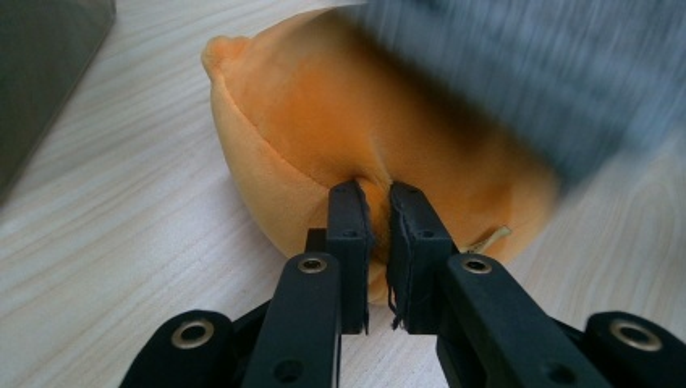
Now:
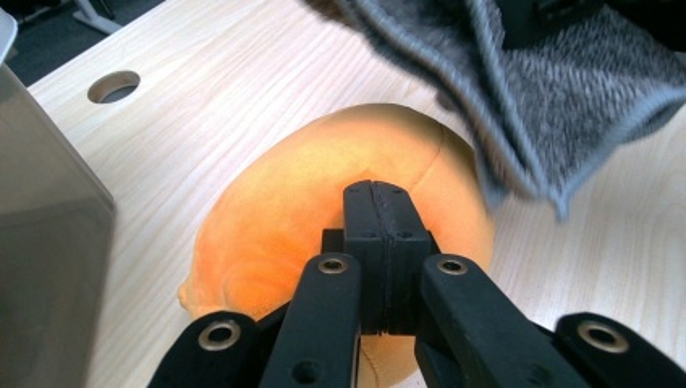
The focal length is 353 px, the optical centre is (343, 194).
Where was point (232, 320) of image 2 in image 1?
on the gripper
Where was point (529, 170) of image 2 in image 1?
moved
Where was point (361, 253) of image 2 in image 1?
on the gripper
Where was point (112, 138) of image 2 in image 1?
out of view
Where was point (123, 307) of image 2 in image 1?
[99, 103]
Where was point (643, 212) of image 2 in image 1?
[630, 183]
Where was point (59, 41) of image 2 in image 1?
out of view
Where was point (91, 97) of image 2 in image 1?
out of view
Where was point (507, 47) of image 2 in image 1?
out of view
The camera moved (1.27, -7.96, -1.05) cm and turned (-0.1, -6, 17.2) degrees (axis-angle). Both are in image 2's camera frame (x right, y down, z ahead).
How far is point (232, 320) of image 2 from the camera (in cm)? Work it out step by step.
In image 1: it moves with the camera, so can't triangulate
Estimated depth ≈ 6.3 cm
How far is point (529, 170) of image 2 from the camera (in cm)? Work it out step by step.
In image 1: it moved, so can't triangulate
Estimated depth ≈ 12.7 cm
